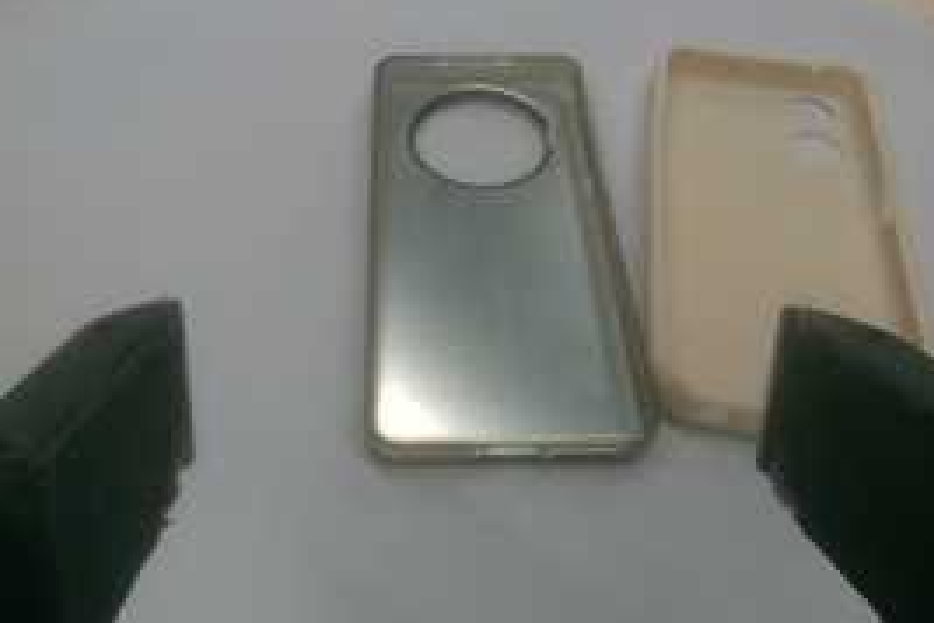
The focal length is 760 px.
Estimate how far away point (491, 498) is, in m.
0.20
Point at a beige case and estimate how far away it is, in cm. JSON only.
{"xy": [778, 225], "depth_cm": 25.2}
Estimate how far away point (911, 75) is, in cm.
30.5
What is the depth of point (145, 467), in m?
0.08
